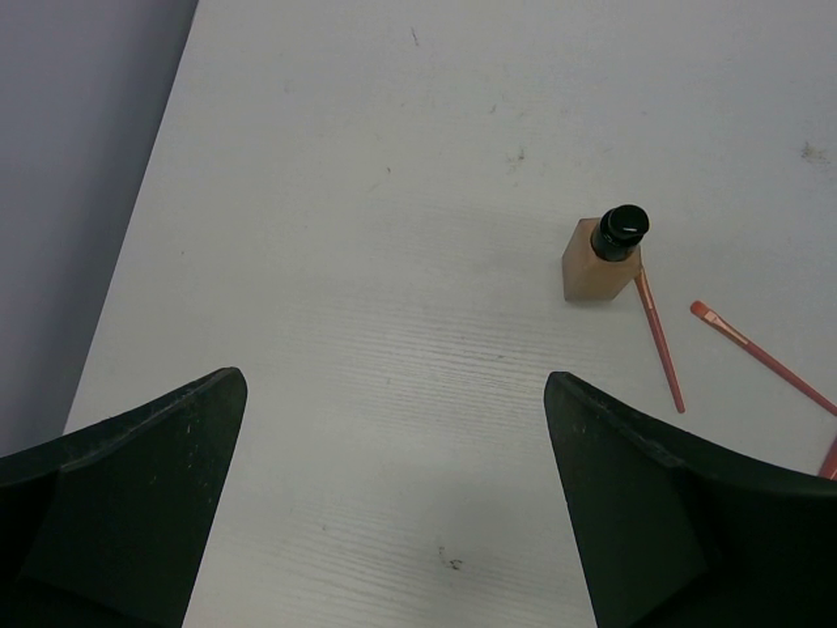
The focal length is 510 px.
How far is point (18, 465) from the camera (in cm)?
7.7
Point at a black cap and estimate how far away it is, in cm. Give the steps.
Pixel: (620, 229)
Edge pixels: (602, 257), (637, 206)
Span in the image = sqrt((637 - 602)^2 + (257 - 206)^2) = 62 px
Physical span ≈ 3.0 cm
Depth = focal length * physical span / span in the image = 510 * 3.0 / 62 = 24.7 cm
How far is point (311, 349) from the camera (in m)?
0.349
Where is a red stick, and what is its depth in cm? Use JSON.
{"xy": [675, 386], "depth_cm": 31.2}
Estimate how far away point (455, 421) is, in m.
0.326
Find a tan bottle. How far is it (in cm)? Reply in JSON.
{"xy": [603, 261], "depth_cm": 26.9}
